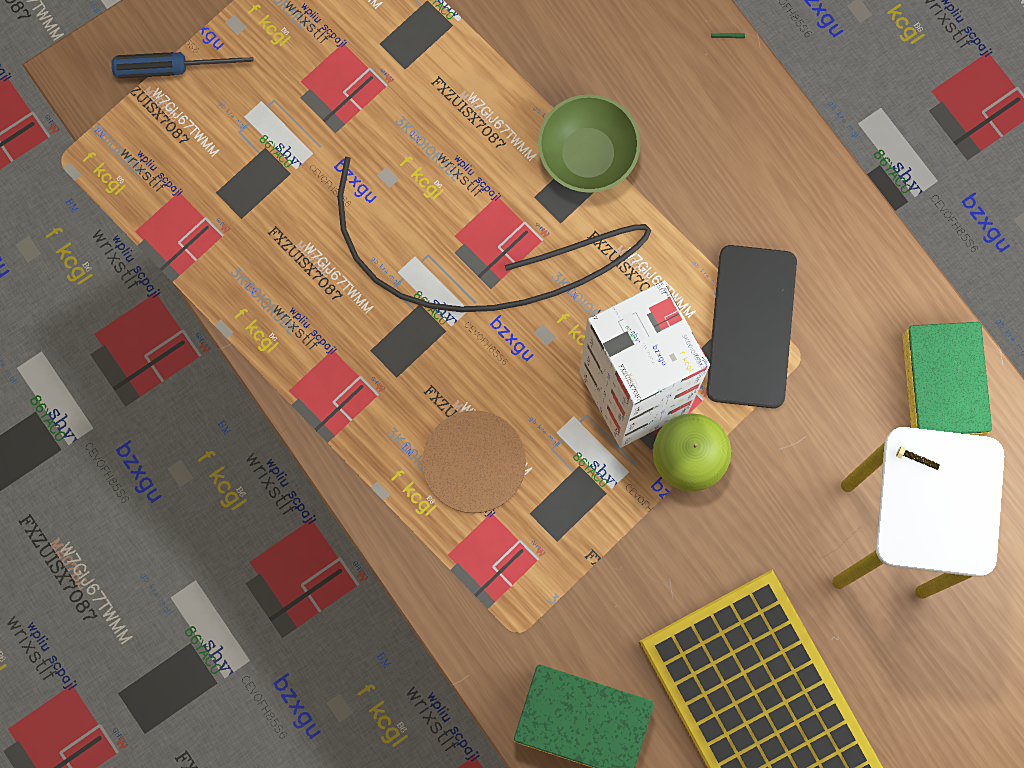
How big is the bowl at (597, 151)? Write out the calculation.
Real size ≈ 8.9 cm
Opposite edges: (554, 107), (624, 178)
Size in pixels = √((624 − 554)² + (178 − 107)²) = 100 px
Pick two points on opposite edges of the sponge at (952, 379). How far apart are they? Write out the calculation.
Real size ≈ 6.8 cm
Opposite edges: (907, 384), (986, 376)
Size in pixels = √((986 − 907)² + (384 − 376)²) = 79 px
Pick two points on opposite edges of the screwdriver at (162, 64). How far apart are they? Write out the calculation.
Real size ≈ 12.6 cm
Opposite edges: (112, 67), (253, 59)
Size in pixels = √((253 − 112)² + (67 − 59)²) = 141 px
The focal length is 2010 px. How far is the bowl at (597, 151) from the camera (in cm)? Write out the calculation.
Depth = focal length × real size / size in pixels = 2010 × 8.9 / 100 = 178.9 cm
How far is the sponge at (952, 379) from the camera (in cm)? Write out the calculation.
Depth = focal length × real size / size in pixels = 2010 × 6.8 / 79 = 173.0 cm
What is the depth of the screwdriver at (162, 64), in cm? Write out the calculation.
Depth = focal length × real size / size in pixels = 2010 × 12.6 / 141 = 179.6 cm
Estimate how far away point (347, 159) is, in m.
1.804
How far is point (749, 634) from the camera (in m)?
1.714
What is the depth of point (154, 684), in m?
2.616
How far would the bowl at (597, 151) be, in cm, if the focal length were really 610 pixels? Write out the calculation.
Depth = focal length × real size / size in pixels = 610 × 8.9 / 100 = 54.3 cm
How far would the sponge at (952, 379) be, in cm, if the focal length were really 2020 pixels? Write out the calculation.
Depth = focal length × real size / size in pixels = 2020 × 6.8 / 79 = 173.9 cm
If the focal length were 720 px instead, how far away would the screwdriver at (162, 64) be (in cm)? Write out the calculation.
Depth = focal length × real size / size in pixels = 720 × 12.6 / 141 = 64.3 cm
